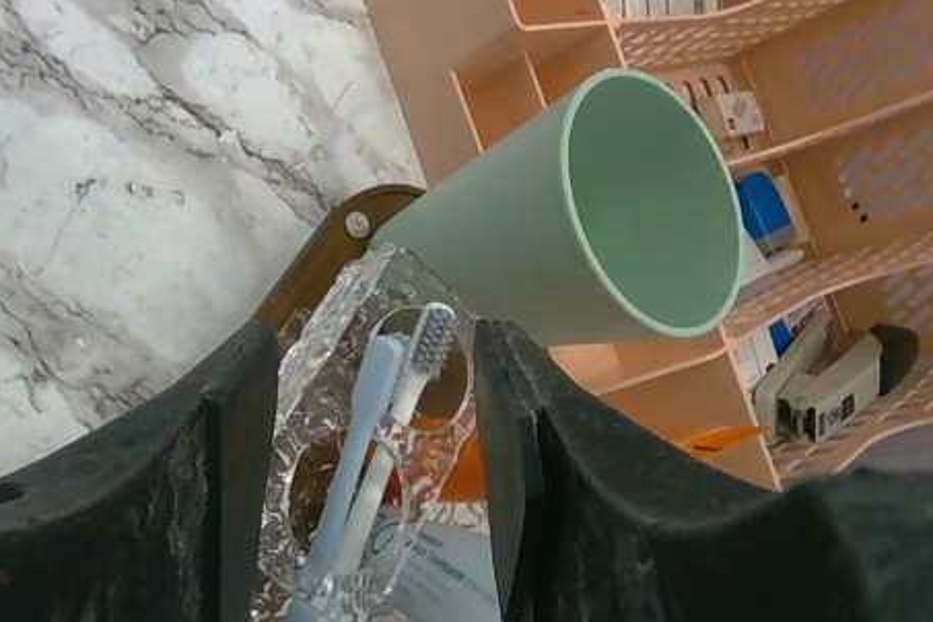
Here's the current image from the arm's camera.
Prompt: If you ran np.fliplr on the photo, which side would the mint green cup appear on, right or left?
Response: left

Prompt: Using clock directions with 12 straight ahead, is the mint green cup nearer 3 o'clock or 9 o'clock for someone in front of the camera facing it?
Response: 9 o'clock

